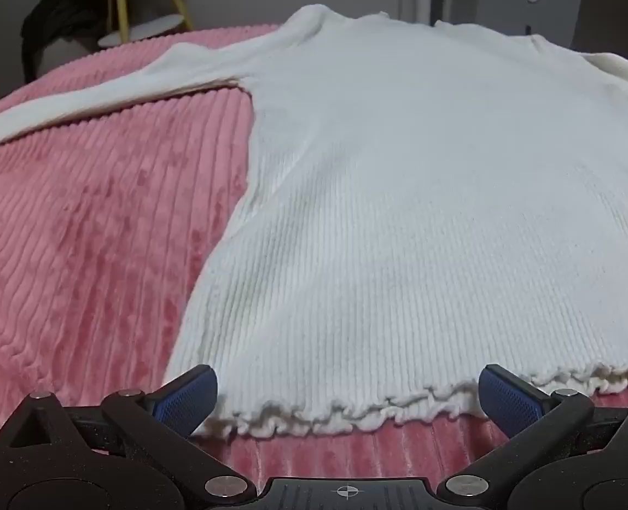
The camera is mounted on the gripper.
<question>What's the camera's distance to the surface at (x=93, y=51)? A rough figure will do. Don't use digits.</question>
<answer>one thousand four hundred seventy-eight millimetres</answer>
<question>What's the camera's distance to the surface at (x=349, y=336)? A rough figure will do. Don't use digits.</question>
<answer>one hundred sixty-five millimetres</answer>
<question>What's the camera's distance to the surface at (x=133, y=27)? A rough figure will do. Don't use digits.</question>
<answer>one thousand five hundred fifteen millimetres</answer>
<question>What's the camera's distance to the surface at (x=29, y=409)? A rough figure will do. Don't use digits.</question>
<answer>seventy-six millimetres</answer>
